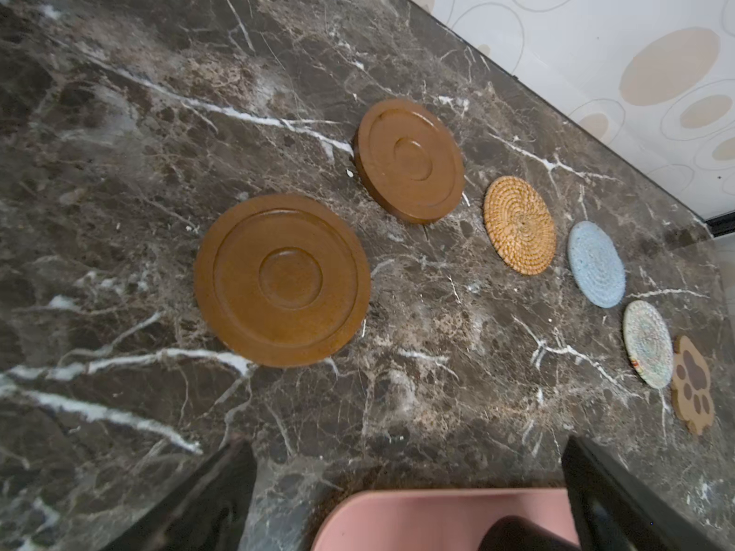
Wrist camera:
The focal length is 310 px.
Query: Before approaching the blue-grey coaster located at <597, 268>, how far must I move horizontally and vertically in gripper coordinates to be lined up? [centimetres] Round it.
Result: Move the gripper 24 centimetres to the right and 8 centimetres down.
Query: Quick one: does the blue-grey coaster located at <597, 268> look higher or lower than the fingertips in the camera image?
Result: In the camera image, the blue-grey coaster located at <597, 268> appears higher than the fingertips.
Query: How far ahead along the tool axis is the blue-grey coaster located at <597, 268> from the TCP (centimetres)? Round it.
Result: 29 centimetres from the fingertips.
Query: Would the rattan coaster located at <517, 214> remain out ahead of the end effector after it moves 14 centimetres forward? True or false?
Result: True.
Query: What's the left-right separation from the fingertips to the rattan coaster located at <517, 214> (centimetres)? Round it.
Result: Something like 12 centimetres to the right.
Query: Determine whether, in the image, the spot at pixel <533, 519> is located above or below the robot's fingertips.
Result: In the image, the spot at pixel <533, 519> is below the robot's fingertips.
